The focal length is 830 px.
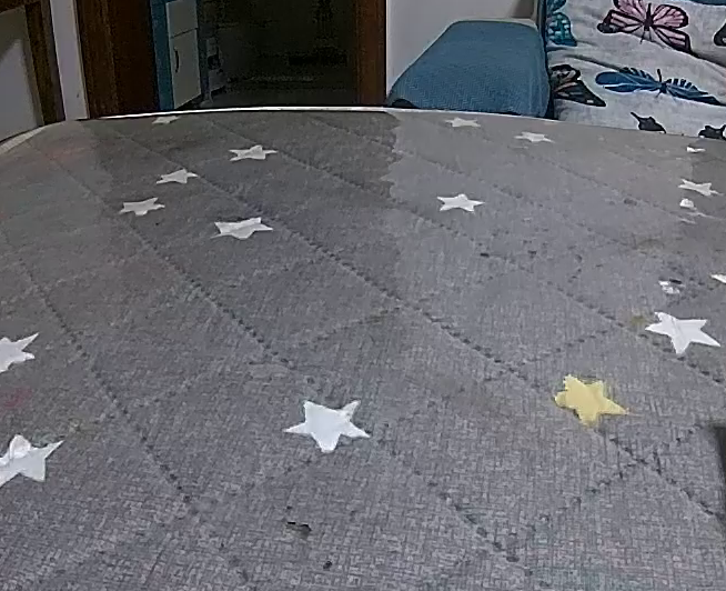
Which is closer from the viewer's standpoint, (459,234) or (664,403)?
(664,403)

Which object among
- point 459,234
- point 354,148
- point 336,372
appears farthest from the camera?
point 354,148

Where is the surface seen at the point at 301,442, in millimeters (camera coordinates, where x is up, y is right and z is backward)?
(-41, -17, -226)

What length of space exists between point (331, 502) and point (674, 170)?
347 mm

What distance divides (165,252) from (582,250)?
0.595ft

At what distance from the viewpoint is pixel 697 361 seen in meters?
0.262

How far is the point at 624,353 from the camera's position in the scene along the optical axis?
0.267 meters

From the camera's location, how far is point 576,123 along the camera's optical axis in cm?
54.0

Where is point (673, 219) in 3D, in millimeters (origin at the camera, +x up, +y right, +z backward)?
(42, 153, -385)

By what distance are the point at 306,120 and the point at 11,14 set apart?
2135 millimetres

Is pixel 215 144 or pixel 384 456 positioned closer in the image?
pixel 384 456

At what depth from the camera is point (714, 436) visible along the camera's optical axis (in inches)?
8.81

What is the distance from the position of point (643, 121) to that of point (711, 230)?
1368 millimetres

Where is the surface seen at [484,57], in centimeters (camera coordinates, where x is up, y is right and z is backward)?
(44.2, 21.5, -143.6)

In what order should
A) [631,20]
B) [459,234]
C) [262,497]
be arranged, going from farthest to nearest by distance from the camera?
1. [631,20]
2. [459,234]
3. [262,497]

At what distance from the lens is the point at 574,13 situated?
67.83 inches

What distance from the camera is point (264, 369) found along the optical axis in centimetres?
26.1

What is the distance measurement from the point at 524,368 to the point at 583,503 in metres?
0.067

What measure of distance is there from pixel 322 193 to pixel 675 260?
0.176 meters

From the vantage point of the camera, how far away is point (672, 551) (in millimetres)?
182

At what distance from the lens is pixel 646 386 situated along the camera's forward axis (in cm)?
24.9

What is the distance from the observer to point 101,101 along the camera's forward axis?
7.781 ft
